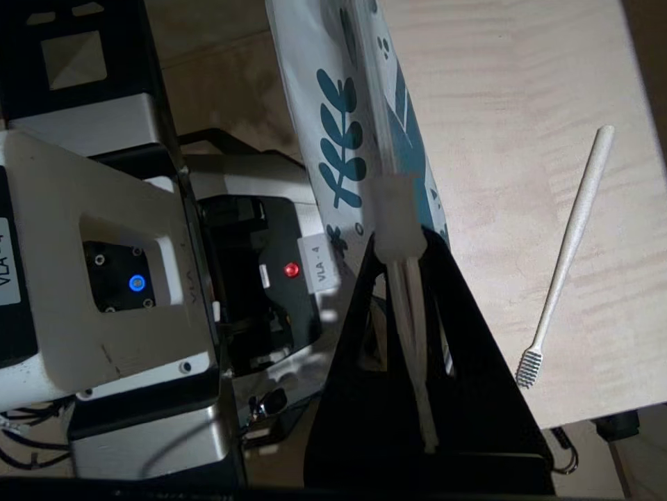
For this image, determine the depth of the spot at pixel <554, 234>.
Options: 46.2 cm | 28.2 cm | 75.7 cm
28.2 cm
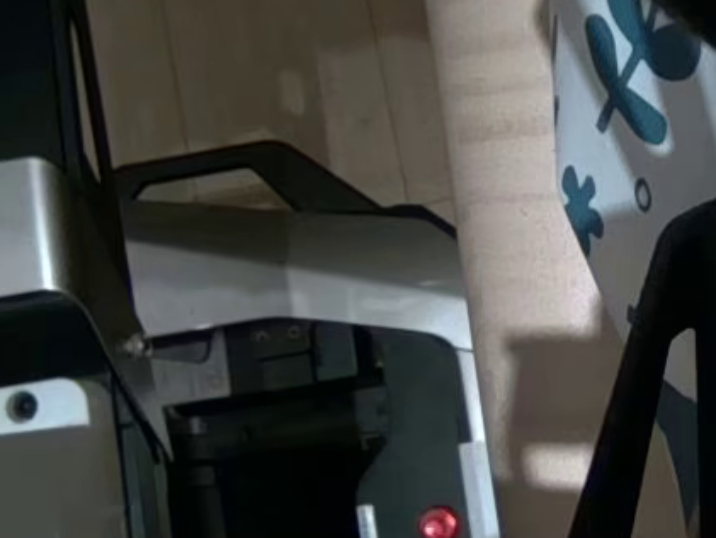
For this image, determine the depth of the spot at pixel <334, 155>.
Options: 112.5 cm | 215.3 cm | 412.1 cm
112.5 cm
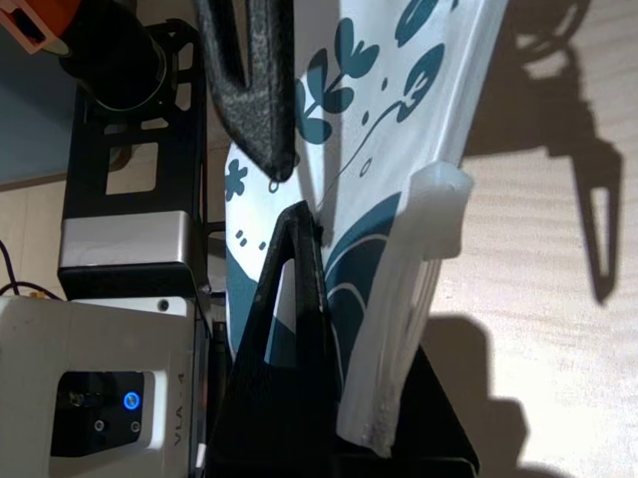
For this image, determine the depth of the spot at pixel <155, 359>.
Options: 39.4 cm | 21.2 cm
39.4 cm
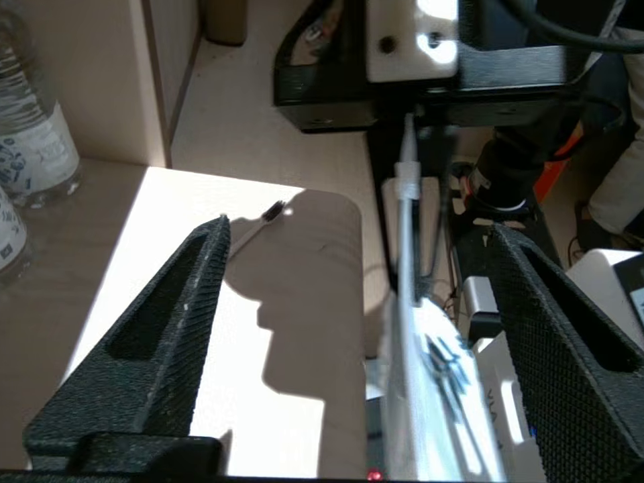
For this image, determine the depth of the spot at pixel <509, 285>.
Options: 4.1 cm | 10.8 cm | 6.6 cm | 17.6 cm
10.8 cm
